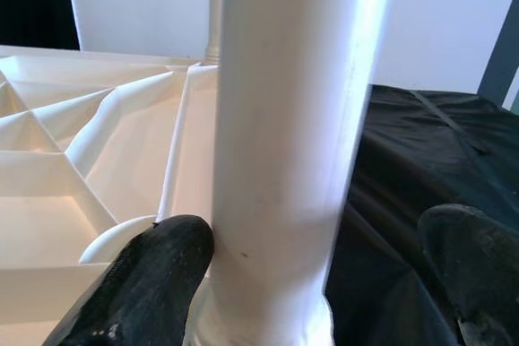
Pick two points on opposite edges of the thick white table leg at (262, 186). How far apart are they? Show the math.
True size ≈ 3.3 cm
Edges: (214, 181), (344, 195)
Apparent size = √((344 - 214)² + (195 - 181)²) = 131 px
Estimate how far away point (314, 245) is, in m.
0.09
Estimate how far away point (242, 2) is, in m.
0.07
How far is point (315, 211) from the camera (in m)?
0.09
